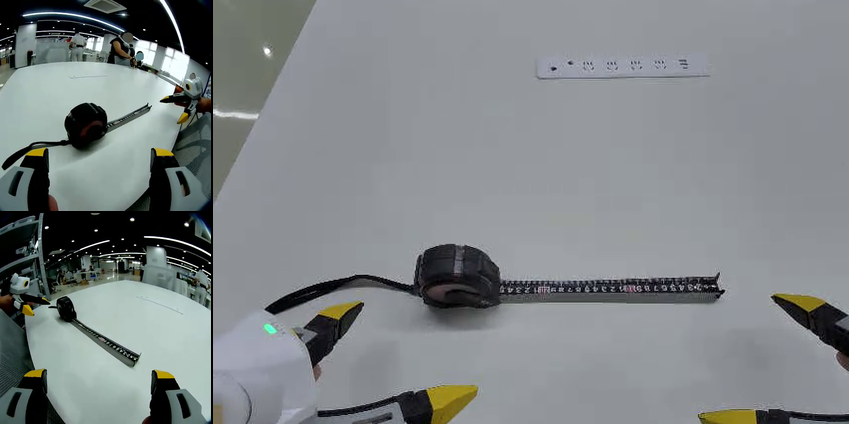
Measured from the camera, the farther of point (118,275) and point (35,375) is point (118,275).
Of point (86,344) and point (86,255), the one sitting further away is point (86,255).
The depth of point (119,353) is seven inches.
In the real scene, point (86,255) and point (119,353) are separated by two hundred fifty-nine inches, point to point.
